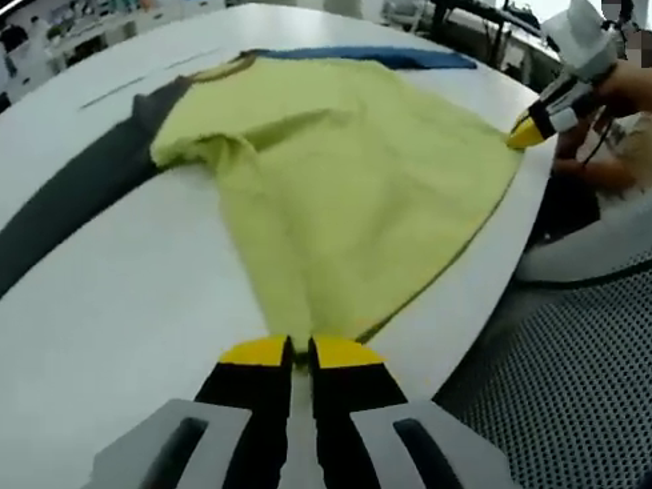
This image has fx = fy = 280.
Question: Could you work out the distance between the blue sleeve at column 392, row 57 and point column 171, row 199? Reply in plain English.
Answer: 39.2 cm

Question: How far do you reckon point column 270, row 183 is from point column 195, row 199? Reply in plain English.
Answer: Approximately 5.9 cm.

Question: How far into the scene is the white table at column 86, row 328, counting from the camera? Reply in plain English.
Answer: Estimated at 12.8 cm.

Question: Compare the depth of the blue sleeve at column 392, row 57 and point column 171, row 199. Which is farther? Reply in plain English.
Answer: The blue sleeve at column 392, row 57 is the more distant one.

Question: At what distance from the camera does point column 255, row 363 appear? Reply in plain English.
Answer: About 9.0 cm.

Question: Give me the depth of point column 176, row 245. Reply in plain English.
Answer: It's roughly 17.1 cm from the lens.

